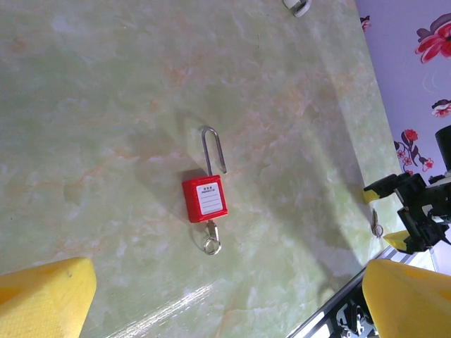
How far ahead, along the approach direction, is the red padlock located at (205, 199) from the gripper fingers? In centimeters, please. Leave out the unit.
16.8
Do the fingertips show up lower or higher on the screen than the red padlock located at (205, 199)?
lower
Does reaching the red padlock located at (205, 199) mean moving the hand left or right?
left
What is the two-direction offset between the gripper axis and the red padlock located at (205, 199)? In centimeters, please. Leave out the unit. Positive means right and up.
(-2.5, -9.7)
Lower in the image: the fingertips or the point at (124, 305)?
the point at (124, 305)
